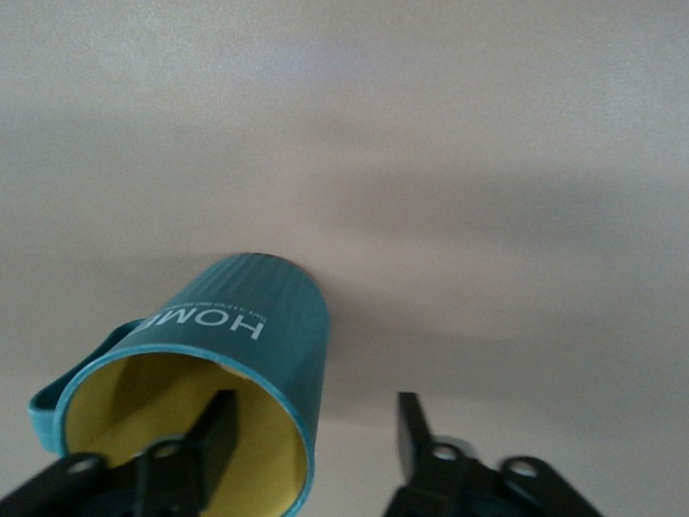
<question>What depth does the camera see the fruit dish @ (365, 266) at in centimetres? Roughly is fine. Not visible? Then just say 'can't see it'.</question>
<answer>can't see it</answer>
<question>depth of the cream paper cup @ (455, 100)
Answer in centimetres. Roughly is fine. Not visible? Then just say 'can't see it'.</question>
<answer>can't see it</answer>
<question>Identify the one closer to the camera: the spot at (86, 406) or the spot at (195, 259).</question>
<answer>the spot at (86, 406)</answer>
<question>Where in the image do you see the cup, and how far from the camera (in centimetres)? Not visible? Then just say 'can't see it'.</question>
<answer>(248, 324), 14 cm</answer>
